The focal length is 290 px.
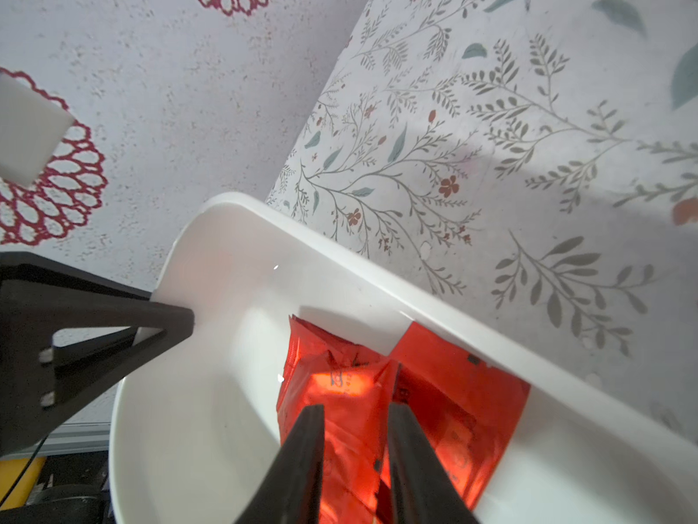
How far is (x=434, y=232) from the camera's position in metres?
0.192

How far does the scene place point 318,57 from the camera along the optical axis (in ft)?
1.490

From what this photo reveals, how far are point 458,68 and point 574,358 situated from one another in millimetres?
197

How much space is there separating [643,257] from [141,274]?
1.976 feet

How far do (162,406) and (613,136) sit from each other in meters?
0.281

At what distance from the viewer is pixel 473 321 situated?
0.069m

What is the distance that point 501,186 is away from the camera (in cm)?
16.6

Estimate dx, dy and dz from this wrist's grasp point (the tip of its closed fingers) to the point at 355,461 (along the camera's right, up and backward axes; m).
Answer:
(0.000, -0.015, -0.006)

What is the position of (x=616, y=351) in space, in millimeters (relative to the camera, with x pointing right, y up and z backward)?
(105, -33, -113)

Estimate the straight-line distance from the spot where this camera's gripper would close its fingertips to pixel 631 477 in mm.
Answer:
98

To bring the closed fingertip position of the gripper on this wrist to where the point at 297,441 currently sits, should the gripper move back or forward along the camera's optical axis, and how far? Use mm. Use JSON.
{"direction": "back", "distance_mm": 18}

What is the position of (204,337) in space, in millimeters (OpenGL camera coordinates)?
(-99, -48, -203)

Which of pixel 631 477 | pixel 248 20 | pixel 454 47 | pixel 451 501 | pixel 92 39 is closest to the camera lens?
pixel 451 501

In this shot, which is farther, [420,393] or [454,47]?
[454,47]

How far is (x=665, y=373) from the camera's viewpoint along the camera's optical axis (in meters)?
0.102

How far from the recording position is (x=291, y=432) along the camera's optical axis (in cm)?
8.1

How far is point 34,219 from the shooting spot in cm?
40.1

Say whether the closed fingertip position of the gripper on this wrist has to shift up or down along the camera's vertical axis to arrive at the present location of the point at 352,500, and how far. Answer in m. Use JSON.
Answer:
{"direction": "down", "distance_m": 0.026}

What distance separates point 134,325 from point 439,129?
0.226 meters

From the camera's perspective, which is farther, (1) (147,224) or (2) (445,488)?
(1) (147,224)

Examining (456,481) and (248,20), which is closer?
(456,481)

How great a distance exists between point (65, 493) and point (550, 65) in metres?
0.496

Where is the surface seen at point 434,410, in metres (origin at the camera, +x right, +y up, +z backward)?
(0.033, -0.053, -0.113)

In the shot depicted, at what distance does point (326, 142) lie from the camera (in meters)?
0.336

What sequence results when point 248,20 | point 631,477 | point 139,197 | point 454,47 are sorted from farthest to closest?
point 139,197 > point 248,20 > point 454,47 > point 631,477

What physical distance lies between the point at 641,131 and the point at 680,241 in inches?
1.96

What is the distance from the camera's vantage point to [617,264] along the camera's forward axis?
120 millimetres
